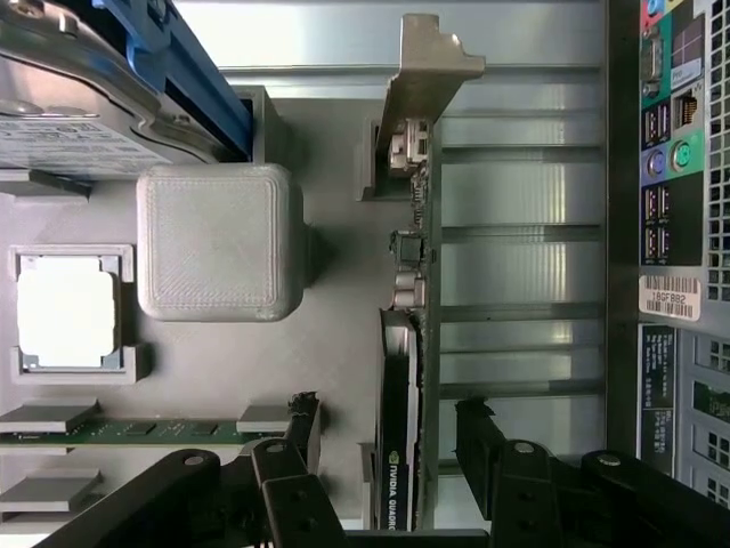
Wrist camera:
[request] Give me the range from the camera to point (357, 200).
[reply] 21.6 centimetres
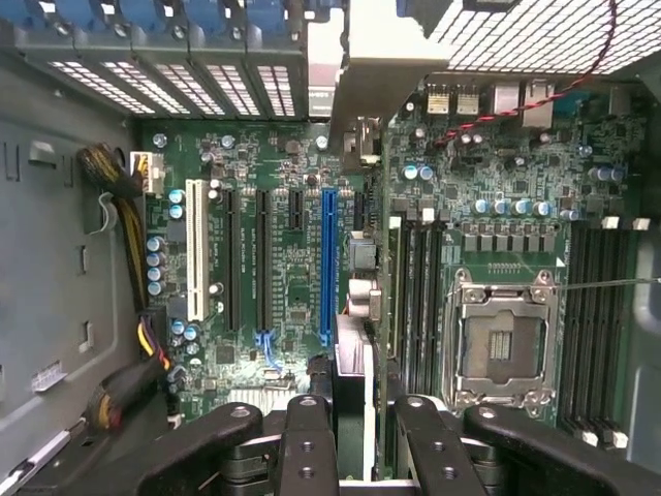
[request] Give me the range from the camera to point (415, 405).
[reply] 11.0 centimetres
